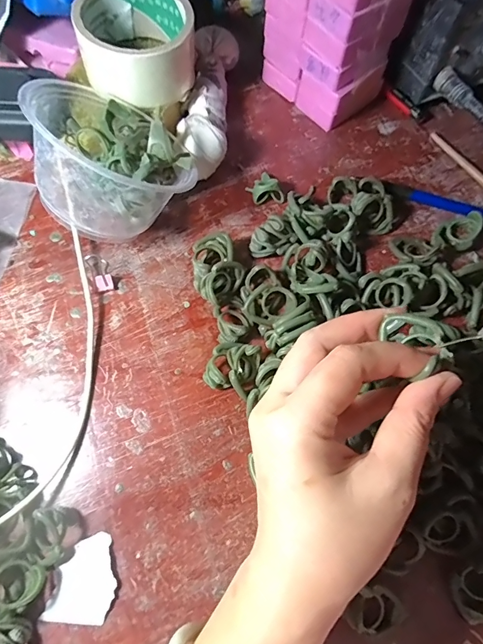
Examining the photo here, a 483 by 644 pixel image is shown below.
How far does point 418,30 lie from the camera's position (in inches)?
13.57

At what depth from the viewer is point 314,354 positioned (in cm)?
19.5

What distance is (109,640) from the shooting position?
0.218 m

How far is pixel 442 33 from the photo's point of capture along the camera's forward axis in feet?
1.068

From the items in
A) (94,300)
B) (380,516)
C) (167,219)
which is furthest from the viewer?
(167,219)

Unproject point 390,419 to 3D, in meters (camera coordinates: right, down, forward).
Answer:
(0.066, 0.044, 0.175)

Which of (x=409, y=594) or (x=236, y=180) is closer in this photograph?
(x=409, y=594)

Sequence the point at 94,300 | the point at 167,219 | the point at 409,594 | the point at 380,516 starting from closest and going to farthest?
the point at 380,516, the point at 409,594, the point at 94,300, the point at 167,219

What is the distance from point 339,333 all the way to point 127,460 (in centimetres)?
16.3

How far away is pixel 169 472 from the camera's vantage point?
0.839 ft

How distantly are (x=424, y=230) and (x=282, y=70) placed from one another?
196 millimetres

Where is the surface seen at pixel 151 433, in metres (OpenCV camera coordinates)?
(-0.062, 0.077, 0.264)

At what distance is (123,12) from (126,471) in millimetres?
357

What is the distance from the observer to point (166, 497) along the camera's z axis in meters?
0.250

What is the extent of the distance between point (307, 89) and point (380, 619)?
15.91 inches

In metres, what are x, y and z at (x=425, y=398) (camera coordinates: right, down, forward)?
(0.081, 0.034, 0.174)

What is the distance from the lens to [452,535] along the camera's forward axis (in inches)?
9.42

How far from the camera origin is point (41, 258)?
31.2 centimetres

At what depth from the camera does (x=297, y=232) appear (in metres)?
0.310

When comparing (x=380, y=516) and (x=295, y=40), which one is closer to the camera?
(x=380, y=516)

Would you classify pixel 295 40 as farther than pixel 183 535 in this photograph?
Yes

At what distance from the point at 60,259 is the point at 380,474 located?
277mm

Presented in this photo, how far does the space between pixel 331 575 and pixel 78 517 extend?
0.170m
